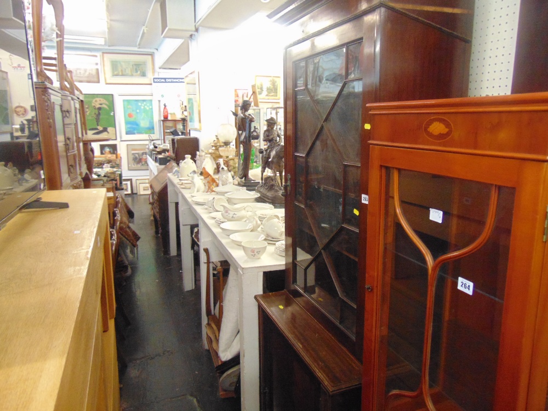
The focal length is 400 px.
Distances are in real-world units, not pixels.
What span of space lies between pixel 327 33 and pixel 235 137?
10.9 ft

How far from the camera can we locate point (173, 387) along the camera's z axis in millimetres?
2568

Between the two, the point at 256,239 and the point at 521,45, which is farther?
the point at 256,239

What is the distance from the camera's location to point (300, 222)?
65.1 inches

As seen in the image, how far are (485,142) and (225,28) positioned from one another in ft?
16.9

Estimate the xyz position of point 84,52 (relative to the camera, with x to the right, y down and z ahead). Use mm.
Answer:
(-4365, -3509, 9180)

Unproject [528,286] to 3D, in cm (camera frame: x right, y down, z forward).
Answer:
(40, 13, 62)

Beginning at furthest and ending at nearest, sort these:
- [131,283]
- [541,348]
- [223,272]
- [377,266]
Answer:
[131,283]
[223,272]
[377,266]
[541,348]

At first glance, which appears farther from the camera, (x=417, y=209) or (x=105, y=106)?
(x=105, y=106)

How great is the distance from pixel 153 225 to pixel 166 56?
136 inches

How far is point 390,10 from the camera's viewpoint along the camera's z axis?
1026 millimetres

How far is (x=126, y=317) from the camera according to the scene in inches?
129

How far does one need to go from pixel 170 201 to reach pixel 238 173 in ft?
4.68

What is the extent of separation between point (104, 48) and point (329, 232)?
9.65m

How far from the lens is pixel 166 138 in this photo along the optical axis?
812 centimetres

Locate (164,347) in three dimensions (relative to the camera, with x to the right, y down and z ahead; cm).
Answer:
(-84, 108, 304)

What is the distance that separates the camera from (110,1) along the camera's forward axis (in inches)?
230

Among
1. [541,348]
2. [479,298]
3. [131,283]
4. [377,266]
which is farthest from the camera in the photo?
[131,283]

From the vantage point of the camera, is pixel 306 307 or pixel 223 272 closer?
pixel 306 307

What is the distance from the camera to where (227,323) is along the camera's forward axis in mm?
2389

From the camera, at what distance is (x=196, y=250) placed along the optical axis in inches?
198

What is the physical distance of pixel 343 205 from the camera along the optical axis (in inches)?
51.1

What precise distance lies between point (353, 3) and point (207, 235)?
1977 mm
